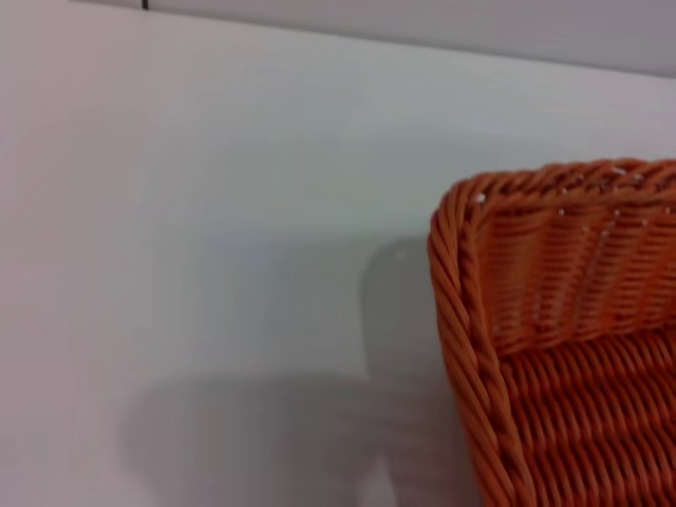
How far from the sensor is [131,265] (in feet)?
1.101

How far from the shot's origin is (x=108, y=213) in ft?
1.159

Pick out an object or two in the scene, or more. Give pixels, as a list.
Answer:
- orange basket (559, 338)

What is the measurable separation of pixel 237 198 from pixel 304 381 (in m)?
0.121

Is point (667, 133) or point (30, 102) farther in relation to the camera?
point (667, 133)

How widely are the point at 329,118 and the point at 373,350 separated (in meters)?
0.172

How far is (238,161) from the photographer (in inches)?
15.42

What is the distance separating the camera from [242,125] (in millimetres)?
410

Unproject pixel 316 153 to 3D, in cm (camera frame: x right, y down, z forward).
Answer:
(-0.9, -6.5, 40.5)

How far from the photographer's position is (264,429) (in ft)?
0.966

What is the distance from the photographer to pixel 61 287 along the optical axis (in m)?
0.320

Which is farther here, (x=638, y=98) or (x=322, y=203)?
(x=638, y=98)

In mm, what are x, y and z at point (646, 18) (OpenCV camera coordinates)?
(214, -162, 440)

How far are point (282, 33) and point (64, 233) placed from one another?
222 mm

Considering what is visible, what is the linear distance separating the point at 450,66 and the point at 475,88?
1.05 inches

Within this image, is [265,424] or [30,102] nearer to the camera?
[265,424]

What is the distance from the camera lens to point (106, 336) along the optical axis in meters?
0.309

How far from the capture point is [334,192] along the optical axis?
38.7 centimetres
